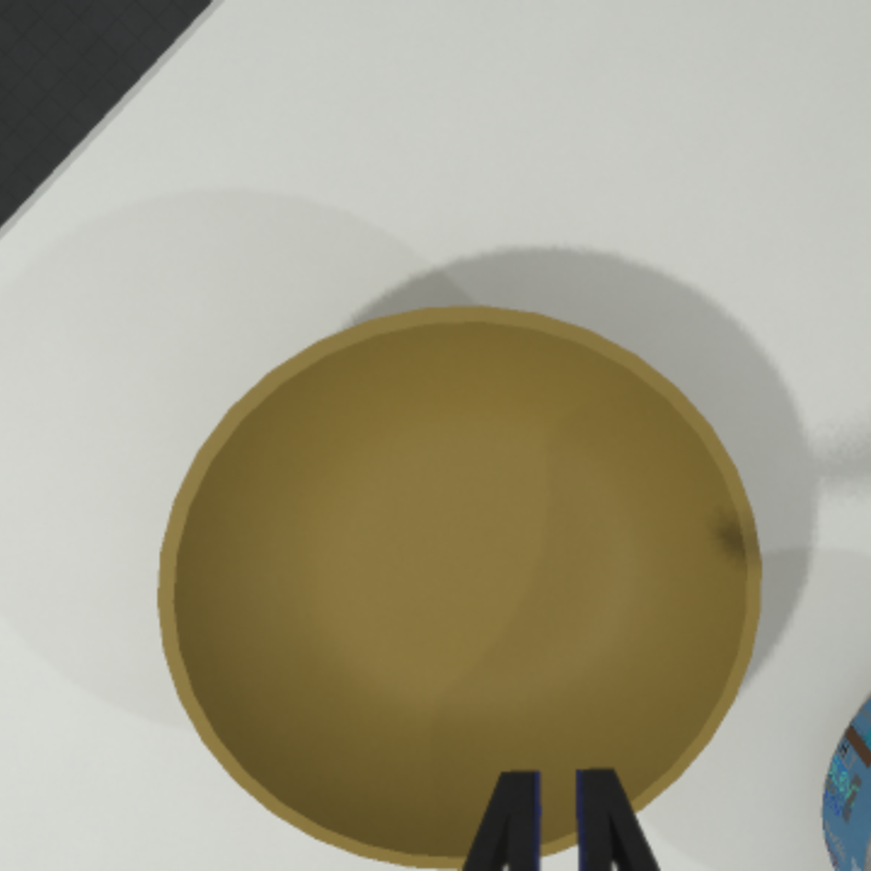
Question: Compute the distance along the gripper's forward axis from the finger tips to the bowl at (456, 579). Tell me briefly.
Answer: 0.081 m or so.

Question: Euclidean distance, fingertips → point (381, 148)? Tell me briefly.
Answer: Roughly 0.129 m.

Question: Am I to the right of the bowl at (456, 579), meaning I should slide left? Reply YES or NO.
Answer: YES

